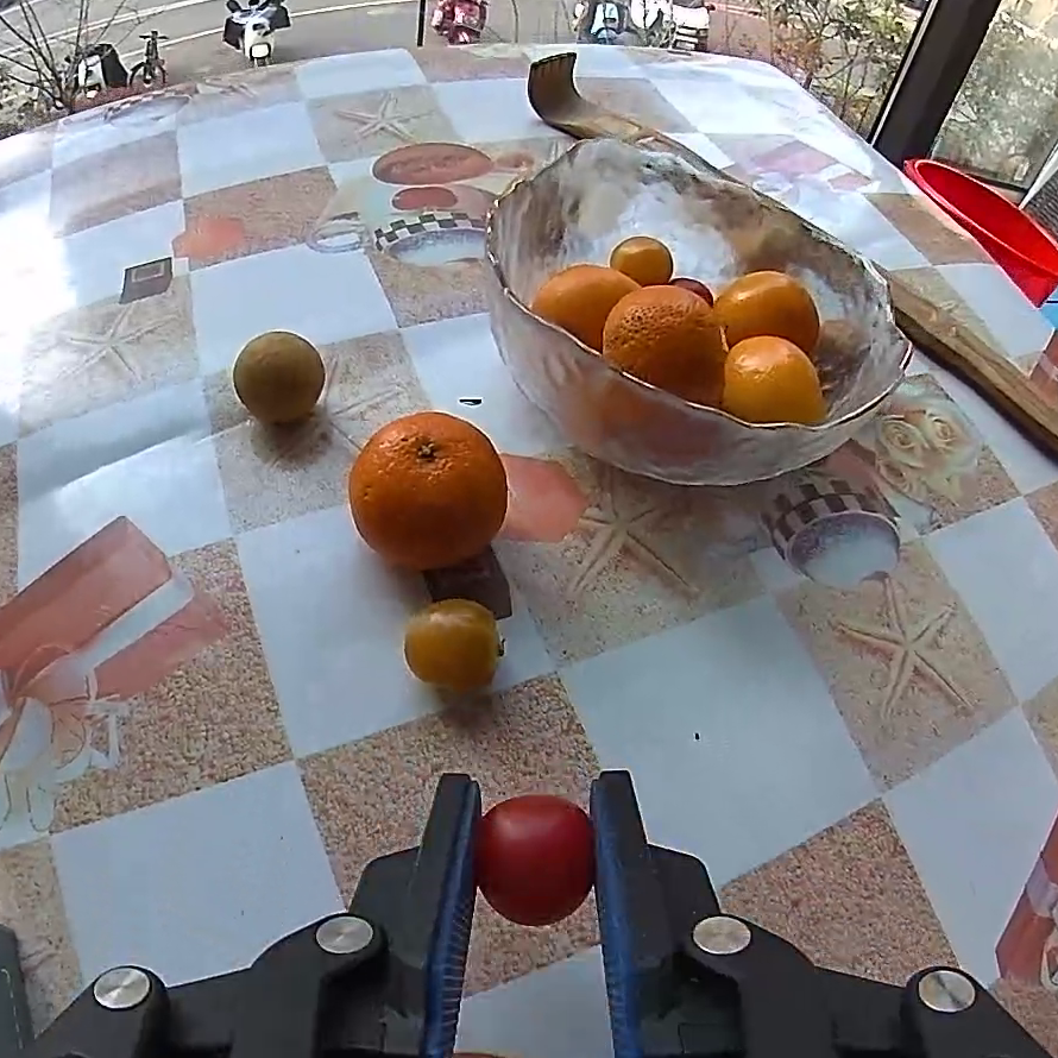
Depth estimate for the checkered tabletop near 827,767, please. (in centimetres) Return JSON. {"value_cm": 17.5}
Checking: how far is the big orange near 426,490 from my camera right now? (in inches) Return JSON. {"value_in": 6.4}
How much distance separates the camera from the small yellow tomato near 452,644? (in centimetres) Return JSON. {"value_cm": 15.9}
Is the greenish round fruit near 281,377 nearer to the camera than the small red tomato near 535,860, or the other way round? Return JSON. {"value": "small red tomato"}
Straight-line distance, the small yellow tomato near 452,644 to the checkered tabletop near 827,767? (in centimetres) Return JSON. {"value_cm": 10.0}
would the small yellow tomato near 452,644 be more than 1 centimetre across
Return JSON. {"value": true}
